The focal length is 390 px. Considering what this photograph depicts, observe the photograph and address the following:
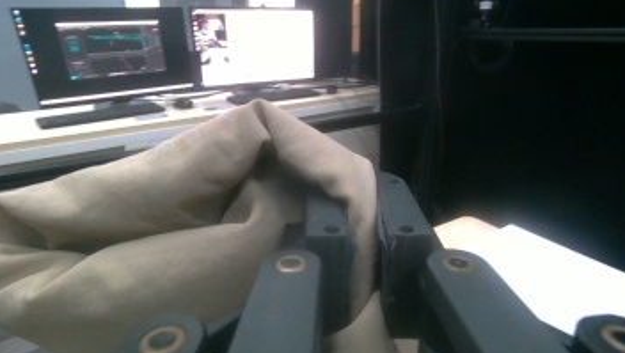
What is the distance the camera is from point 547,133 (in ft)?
4.19

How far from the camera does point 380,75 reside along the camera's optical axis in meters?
1.55

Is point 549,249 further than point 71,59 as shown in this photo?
No

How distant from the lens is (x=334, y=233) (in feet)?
0.27

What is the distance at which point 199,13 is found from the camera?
164.1 cm

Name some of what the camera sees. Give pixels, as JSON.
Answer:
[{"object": "tan cloth", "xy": [135, 242]}]

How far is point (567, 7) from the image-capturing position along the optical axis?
1.20 m

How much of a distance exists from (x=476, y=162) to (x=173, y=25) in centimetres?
137.1

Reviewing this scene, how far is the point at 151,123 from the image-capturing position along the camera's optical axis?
1.38 metres

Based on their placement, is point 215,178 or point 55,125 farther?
point 55,125

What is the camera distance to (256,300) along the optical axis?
2.43 inches

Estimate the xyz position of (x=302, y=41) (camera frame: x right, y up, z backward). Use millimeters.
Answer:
(-49, 686, -1966)

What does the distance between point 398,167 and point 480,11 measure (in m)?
0.70

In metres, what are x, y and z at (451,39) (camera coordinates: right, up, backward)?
(0.537, 0.526, -1.476)

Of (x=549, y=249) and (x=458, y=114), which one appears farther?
(x=458, y=114)

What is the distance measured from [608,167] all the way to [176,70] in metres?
1.64

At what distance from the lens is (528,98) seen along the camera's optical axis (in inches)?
52.19

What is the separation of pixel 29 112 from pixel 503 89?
1.83 m
